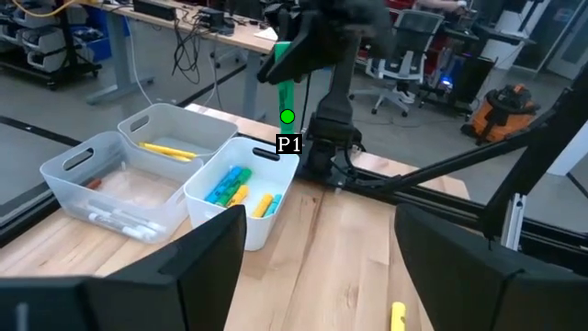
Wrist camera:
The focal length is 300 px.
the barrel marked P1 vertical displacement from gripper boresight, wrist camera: Up by 0.1 centimetres.
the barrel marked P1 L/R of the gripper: Left.
